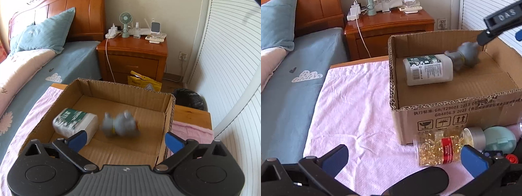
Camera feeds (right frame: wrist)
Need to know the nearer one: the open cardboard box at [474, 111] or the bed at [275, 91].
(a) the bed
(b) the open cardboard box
b
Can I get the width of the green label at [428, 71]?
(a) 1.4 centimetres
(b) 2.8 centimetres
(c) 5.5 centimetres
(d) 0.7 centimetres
c
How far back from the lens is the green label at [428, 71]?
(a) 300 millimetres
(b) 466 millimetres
a
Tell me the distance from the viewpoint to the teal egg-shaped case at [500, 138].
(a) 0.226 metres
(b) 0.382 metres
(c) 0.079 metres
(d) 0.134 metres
a
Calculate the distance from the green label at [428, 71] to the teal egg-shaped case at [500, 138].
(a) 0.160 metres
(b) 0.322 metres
a
